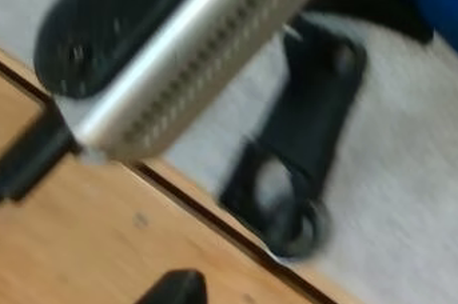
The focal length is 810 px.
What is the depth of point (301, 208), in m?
0.34
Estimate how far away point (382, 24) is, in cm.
27.1
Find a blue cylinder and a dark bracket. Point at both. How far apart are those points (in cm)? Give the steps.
Blue cylinder: pixel (450, 7), depth ≈ 27.7 cm
Dark bracket: pixel (299, 136), depth ≈ 34.7 cm
Gap across the image ≈ 7.3 cm
Depth gap = 34.7 - 27.7 = 7.0 cm
Total distance = √(gap across the image² + depth gap²) = √(7.3² + 7.0²) = 10.1 cm
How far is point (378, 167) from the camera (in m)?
0.34
